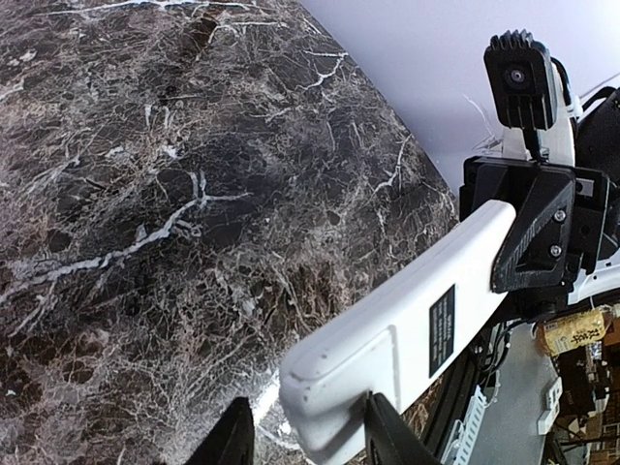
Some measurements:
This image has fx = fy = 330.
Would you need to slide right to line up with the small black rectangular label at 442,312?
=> Yes
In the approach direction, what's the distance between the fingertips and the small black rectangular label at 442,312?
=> The small black rectangular label at 442,312 is 24 millimeters ahead.
